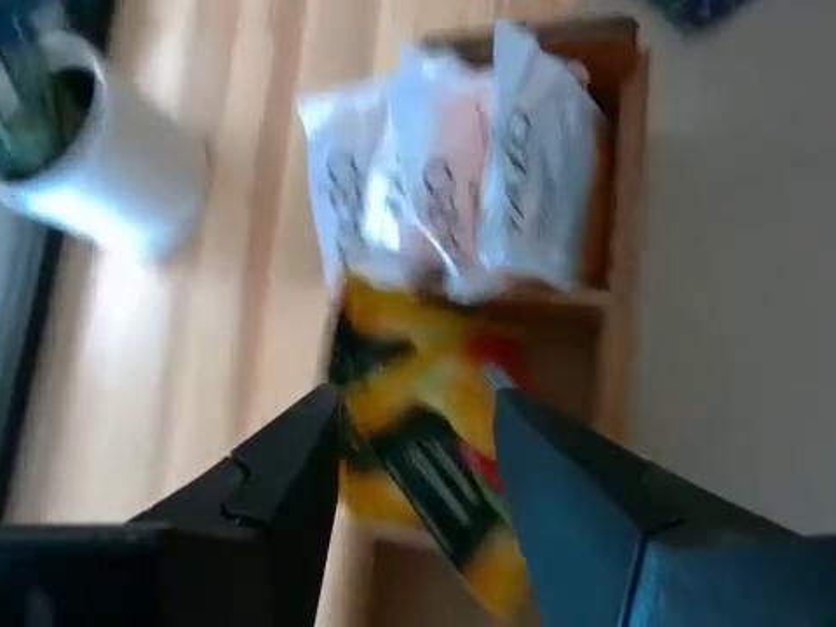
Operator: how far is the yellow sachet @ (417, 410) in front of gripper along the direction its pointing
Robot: approx. 1.7 inches
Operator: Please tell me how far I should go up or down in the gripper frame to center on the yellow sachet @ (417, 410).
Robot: down by 0.9 inches
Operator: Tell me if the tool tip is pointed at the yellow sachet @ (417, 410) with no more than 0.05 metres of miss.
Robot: yes
